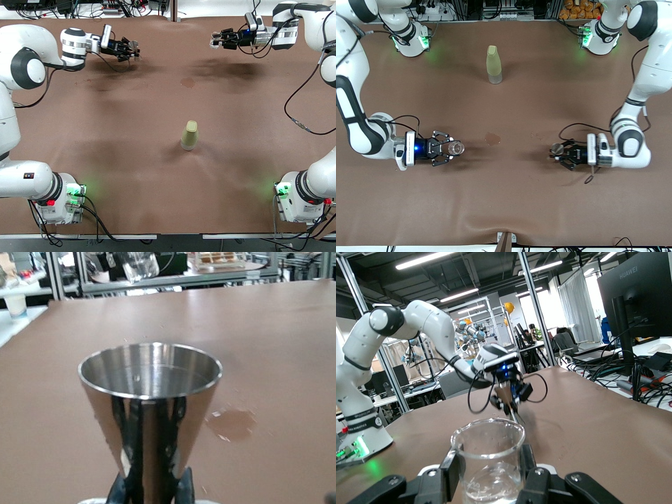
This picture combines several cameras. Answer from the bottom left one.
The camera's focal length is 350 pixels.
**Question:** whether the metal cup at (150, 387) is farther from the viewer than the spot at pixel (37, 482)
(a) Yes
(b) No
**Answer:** (b)

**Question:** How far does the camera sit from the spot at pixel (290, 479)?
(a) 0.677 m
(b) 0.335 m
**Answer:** (b)

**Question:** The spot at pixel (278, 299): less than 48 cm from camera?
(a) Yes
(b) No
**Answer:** (b)

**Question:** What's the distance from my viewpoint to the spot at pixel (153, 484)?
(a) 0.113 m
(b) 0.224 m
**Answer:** (a)

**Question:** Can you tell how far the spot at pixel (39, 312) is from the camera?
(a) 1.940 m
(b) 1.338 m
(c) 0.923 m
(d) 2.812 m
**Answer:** (b)

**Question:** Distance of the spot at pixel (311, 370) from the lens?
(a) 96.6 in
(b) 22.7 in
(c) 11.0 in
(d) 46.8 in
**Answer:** (b)

